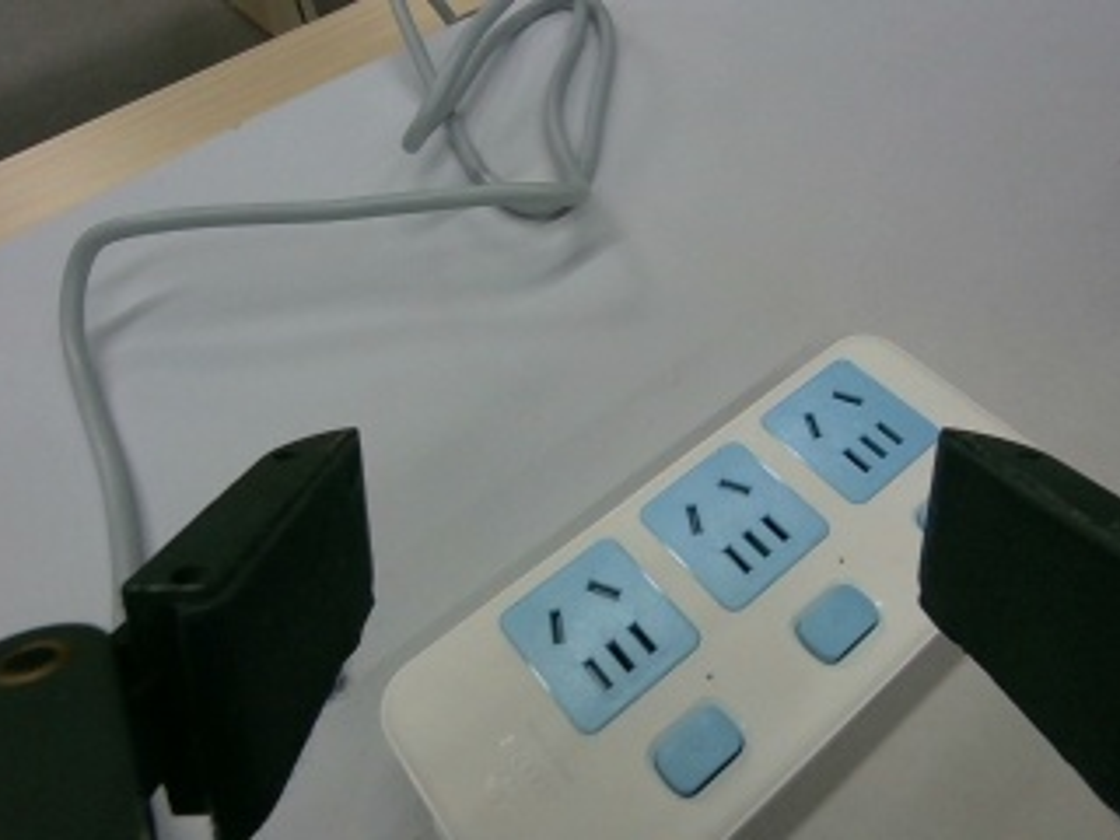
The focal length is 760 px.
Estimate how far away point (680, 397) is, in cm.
24.5
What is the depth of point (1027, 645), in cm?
8.2
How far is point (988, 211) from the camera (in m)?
0.29
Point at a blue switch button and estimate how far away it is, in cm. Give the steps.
Pixel: (698, 743)
Opposite edges: (665, 781), (727, 719)
Size in pixels = sqrt((727 - 665)**2 + (781 - 719)**2) = 88 px
Actual size ~ 1.8 cm
Depth = focal length * actual size / size in pixels = 760 * 1.8 / 88 = 15.5 cm
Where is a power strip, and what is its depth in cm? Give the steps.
Pixel: (617, 708)
Opposite edges: (627, 500), (816, 752)
Size in pixels = sqrt((816 - 627)**2 + (752 - 500)**2) = 315 px
Actual size ~ 7.0 cm
Depth = focal length * actual size / size in pixels = 760 * 7.0 / 315 = 16.9 cm
